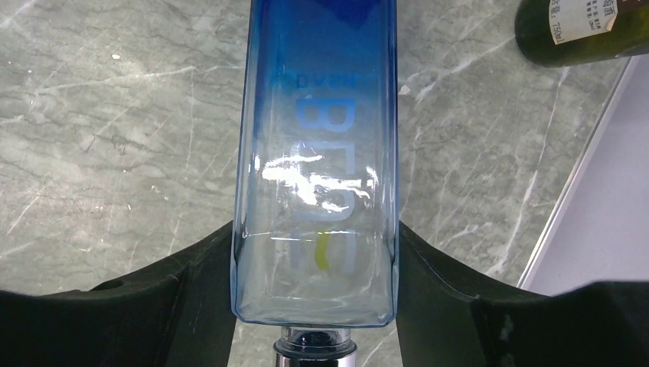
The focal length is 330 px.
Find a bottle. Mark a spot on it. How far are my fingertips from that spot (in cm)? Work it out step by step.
Where the fingertips would meet: at (317, 223), depth ≈ 14.9 cm
Bottle: at (314, 275), depth ≈ 11.1 cm
Forward = object depth − fingertip depth = 11.1 − 14.9 = -3.8 cm
Right of the fingertips ≈ 0.0 cm
Down from the fingertips ≈ 1.3 cm
Distance = √(forward² + right² + down²) = √((-3.8)² + 0.0² + 1.3²) = 4.0 cm
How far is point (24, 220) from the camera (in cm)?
21.2
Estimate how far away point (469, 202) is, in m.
0.297
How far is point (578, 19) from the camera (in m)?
0.221
